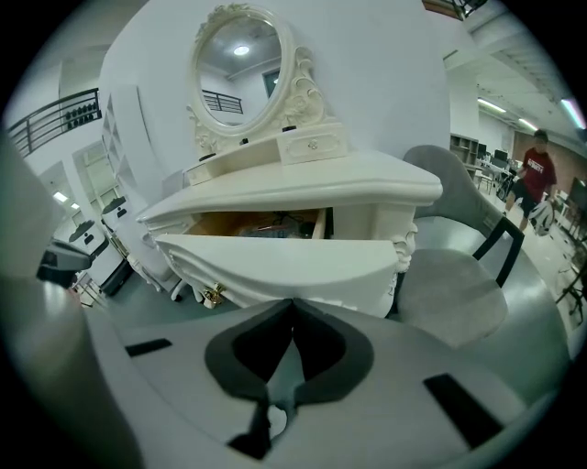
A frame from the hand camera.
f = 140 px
> Which is at less depth: the spot at pixel (362, 210) or the spot at pixel (314, 322)? Answer in a sentence.
For the spot at pixel (362, 210) versus the spot at pixel (314, 322), closer to the camera is the spot at pixel (314, 322).
> Estimate the camera's range to the spot at pixel (326, 121). Answer in a sentence.
The estimated depth of the spot at pixel (326, 121) from the camera is 40.6 centimeters.
> The spot at pixel (370, 163) is how far from the camera? Answer in a sentence.
The distance from the camera to the spot at pixel (370, 163) is 21.4 centimeters.
> Can you estimate how far the spot at pixel (235, 161) is from the spot at pixel (284, 155)? Answer in a sentence.
From the spot at pixel (284, 155) to the spot at pixel (235, 161) it is 35.3 centimeters.
> Which sits further from the lens, the spot at pixel (284, 155) or the spot at pixel (409, 185)? Answer in a sentence.
Between the spot at pixel (409, 185) and the spot at pixel (284, 155), the one lying at greater depth is the spot at pixel (284, 155).
> Estimate the distance that separates the spot at pixel (409, 185) and the spot at pixel (370, 163). Answer in a sentence.
The spot at pixel (409, 185) and the spot at pixel (370, 163) sit about 11.1 centimeters from each other.
> Looking at this photo, what's the depth of the spot at pixel (235, 161)? Answer in a sentence.
Seen from the camera, the spot at pixel (235, 161) lies at a depth of 55.5 centimeters.
